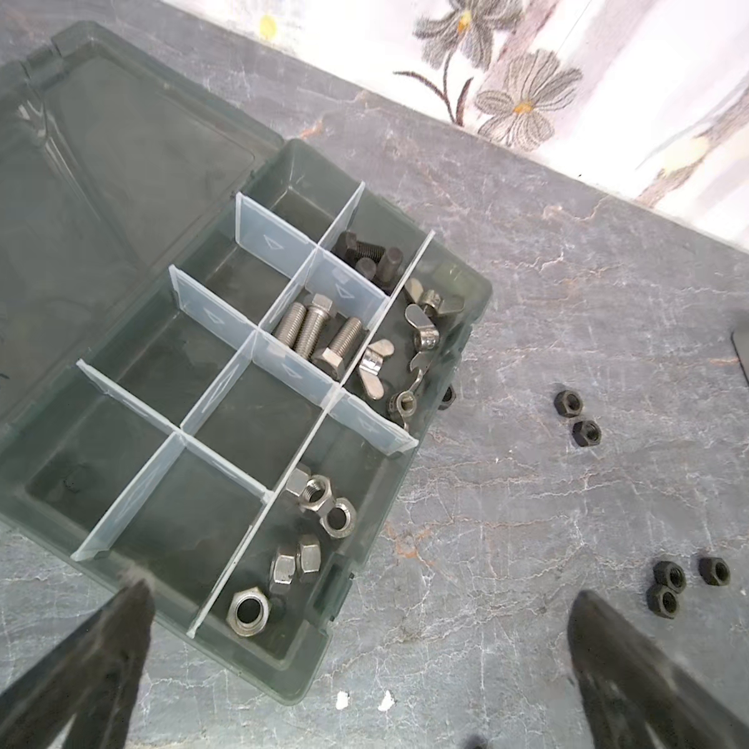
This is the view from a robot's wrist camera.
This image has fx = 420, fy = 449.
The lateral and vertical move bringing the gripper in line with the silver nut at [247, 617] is 7 cm left and 15 cm down.
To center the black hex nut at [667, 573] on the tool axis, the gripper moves 26 cm right and 21 cm down.
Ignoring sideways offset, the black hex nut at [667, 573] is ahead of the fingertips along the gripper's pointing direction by 17 cm.
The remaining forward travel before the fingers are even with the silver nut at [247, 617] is 10 cm.
